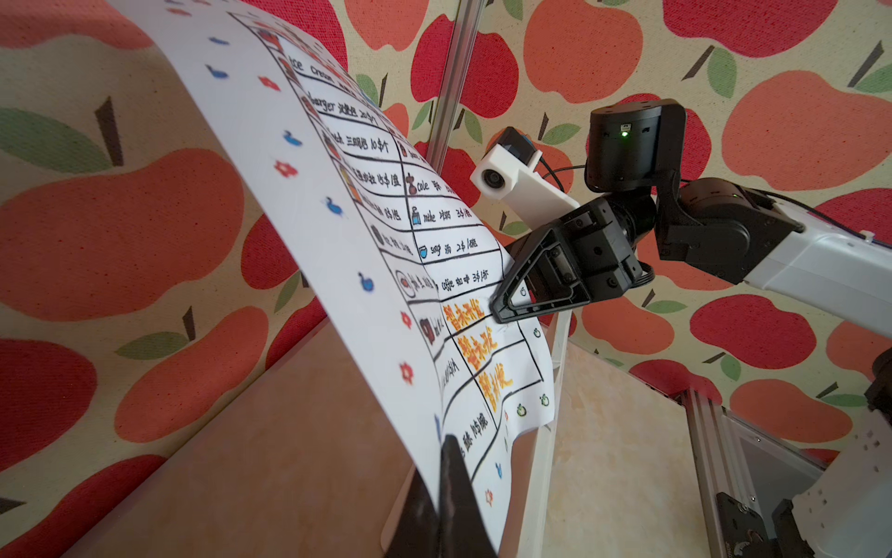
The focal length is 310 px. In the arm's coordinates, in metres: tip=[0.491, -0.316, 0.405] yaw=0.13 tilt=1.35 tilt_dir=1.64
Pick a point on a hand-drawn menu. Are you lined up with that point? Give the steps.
Hand-drawn menu: pixel (438, 384)
Going straight down, the gripper lands at: (440, 450)
Offset right in the picture ≈ -0.004 m
Offset up in the picture ≈ 0.012 m
Picture right, in the arm's axes = (cos(yaw), sin(yaw)) = (cos(0.13), sin(0.13)) = (0.992, 0.130)
Picture up, in the arm's axes = (-sin(yaw), cos(yaw)) = (-0.130, 0.992)
Move = offset right × picture right + offset up × picture up = -0.004 × (0.992, 0.130) + 0.012 × (-0.130, 0.992) = (-0.006, 0.011) m
Target = tip + move = (0.491, -0.316) + (-0.006, 0.011) = (0.485, -0.305) m
Length of the move = √((-0.006)² + 0.011²) = 0.013 m
Lined up (within 0.02 m)? 0.013 < 0.02, so yes
